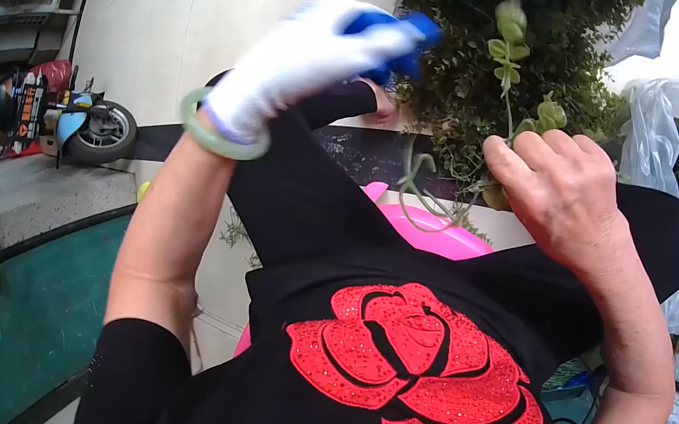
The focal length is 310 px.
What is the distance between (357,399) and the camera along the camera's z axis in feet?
0.52

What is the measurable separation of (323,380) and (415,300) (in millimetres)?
125

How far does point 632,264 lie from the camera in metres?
0.15

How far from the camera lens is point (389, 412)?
16.2 centimetres

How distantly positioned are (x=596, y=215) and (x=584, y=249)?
2.8 cm

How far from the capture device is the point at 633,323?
15.4cm

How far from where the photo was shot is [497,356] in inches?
8.21

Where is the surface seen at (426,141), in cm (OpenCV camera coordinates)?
(20.5, -17.1, 71.5)

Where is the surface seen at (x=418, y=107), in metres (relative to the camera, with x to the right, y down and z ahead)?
(0.171, -0.235, 0.650)

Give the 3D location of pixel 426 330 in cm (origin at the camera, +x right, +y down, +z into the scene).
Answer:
(6.4, 8.9, 21.6)

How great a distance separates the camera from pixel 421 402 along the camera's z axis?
0.17 m

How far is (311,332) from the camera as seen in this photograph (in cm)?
20.4

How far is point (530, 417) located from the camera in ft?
0.49

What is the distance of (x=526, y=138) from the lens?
0.601ft

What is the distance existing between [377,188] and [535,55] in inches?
18.69

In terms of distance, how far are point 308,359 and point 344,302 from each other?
9.7cm
